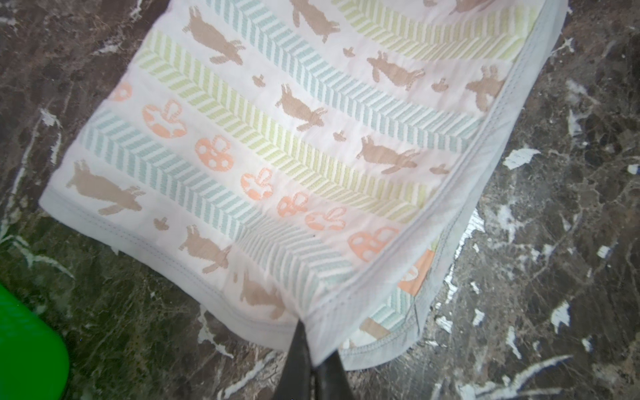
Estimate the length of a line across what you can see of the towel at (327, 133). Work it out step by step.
Actual size ≈ 26.7 cm
Edge pixels: (140, 47), (476, 201)
Size in pixels = sqrt((476 - 140)^2 + (201 - 47)^2) = 370 px
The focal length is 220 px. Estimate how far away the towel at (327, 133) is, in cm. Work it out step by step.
Distance = focal length * actual size / size in pixels = 220 * 26.7 / 370 = 15.9 cm
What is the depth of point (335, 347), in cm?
7.4
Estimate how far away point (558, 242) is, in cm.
16.6
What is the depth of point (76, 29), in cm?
22.7
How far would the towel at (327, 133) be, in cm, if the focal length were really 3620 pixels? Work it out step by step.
Distance = focal length * actual size / size in pixels = 3620 * 26.7 / 370 = 261.2 cm
